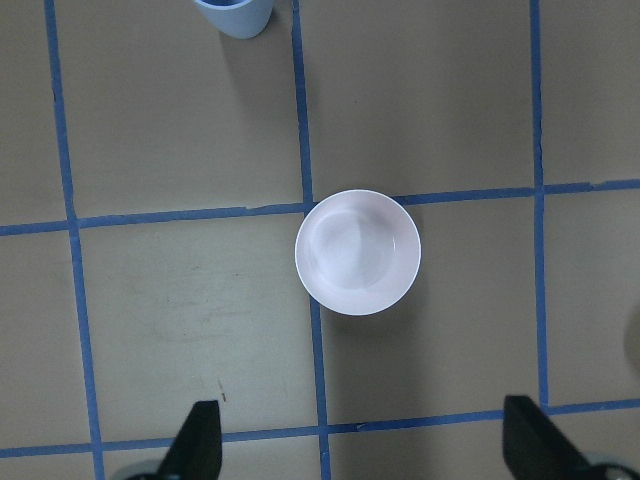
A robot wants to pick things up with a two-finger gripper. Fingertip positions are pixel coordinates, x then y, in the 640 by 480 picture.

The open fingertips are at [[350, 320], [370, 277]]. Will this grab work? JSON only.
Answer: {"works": true}

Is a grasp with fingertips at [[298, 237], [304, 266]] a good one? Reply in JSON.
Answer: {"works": false, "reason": "too_narrow"}

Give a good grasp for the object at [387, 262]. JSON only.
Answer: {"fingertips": [[379, 262], [429, 249]]}

